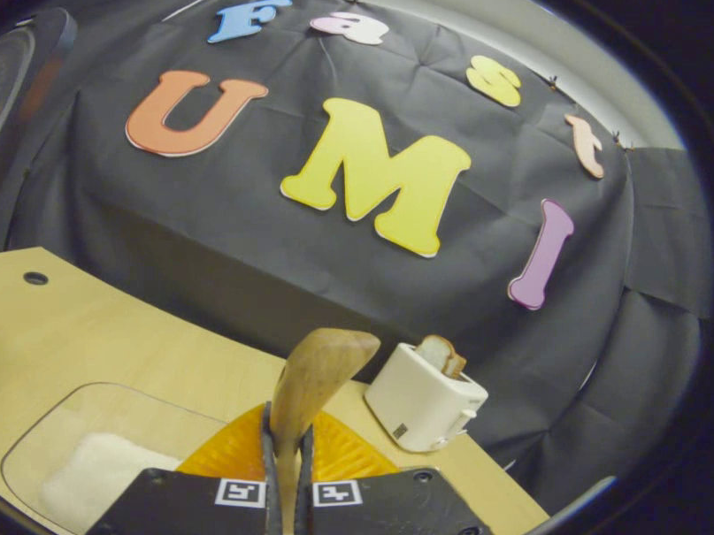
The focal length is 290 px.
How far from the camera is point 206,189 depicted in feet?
1.75

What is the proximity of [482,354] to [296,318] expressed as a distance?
0.47m

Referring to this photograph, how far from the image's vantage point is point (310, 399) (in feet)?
0.32

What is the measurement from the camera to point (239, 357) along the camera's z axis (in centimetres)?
44.7

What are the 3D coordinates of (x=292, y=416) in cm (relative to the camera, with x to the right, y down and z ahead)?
(-2.2, 6.4, 9.5)

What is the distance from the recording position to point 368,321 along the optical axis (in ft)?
1.94

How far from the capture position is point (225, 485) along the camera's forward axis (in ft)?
0.17

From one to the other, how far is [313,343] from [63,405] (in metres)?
0.26

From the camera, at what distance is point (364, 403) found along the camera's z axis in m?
0.52

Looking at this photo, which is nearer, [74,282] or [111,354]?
[111,354]

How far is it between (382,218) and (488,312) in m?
0.34

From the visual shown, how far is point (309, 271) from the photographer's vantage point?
0.57 metres

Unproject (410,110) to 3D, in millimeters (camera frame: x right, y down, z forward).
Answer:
(162, -445, 633)

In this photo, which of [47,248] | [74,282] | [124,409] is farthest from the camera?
[47,248]

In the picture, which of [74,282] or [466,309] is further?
[466,309]

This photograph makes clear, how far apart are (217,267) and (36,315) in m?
0.37

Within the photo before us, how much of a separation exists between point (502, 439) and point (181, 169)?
116.5 centimetres

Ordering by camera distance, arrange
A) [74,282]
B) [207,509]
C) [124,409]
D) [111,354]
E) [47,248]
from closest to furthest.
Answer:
[207,509], [124,409], [111,354], [74,282], [47,248]

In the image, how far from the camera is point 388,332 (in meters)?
0.60

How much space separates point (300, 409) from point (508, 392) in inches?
31.03

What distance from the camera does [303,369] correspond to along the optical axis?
3.74 inches

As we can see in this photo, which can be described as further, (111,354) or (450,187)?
(450,187)

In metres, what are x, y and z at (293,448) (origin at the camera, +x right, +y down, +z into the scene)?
(-0.021, 0.082, 0.094)
